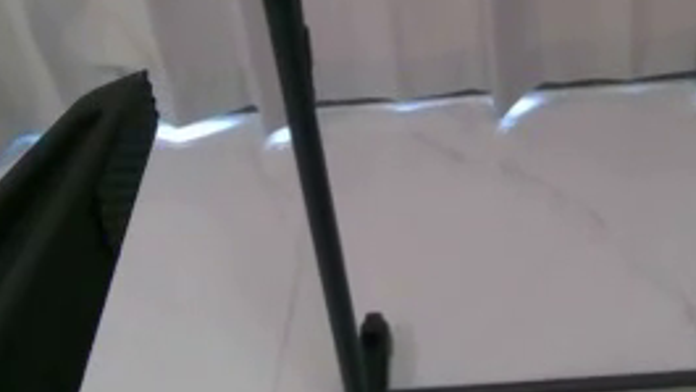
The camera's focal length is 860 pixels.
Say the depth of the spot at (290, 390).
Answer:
1.057 meters
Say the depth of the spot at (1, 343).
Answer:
0.148 meters
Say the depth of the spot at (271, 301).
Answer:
1.191 meters
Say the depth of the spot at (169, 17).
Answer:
1.526 meters
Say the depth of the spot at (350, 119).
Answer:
1.558 meters
